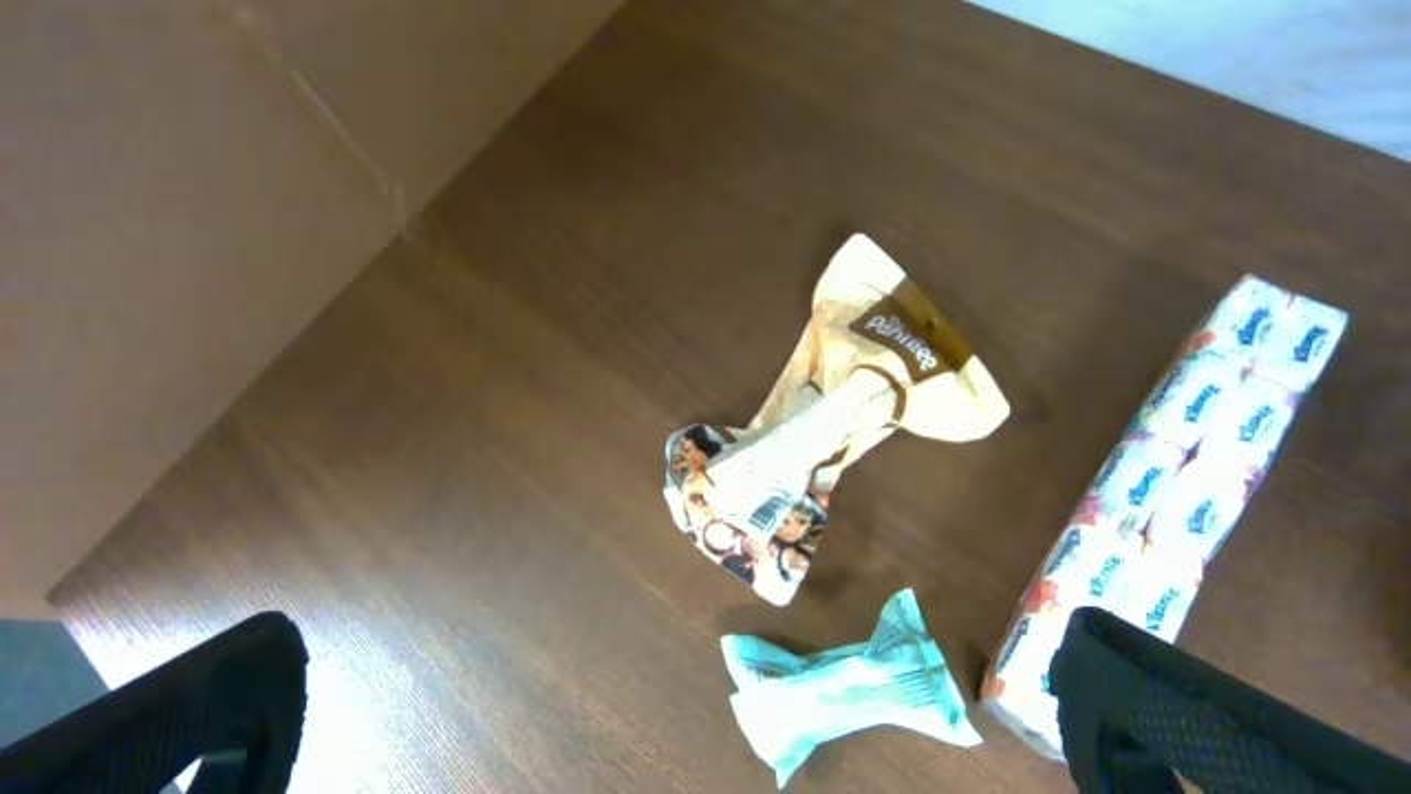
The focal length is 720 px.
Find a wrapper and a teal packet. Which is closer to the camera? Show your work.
Wrapper: pixel (885, 371), depth ≈ 43.0 cm
Teal packet: pixel (810, 698), depth ≈ 37.1 cm
Depths: 37.1 < 43.0
Answer: teal packet
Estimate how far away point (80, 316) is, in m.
0.437
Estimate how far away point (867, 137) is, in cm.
55.3
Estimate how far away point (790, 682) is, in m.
0.375
